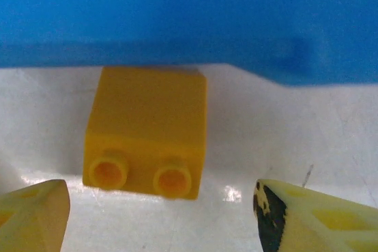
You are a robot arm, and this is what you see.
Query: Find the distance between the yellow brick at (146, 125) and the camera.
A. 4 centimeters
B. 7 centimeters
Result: B
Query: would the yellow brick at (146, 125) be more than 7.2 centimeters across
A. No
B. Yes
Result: A
